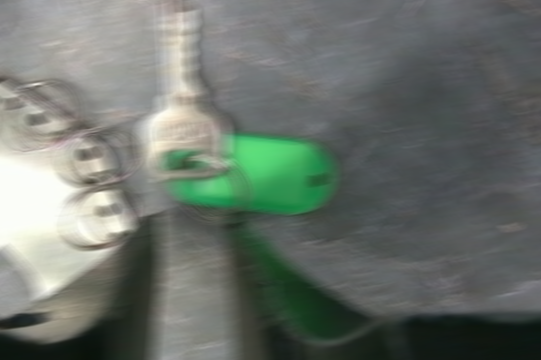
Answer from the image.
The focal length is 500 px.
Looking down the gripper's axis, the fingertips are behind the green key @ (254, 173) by 1cm.
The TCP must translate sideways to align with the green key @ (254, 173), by 2cm to the right.
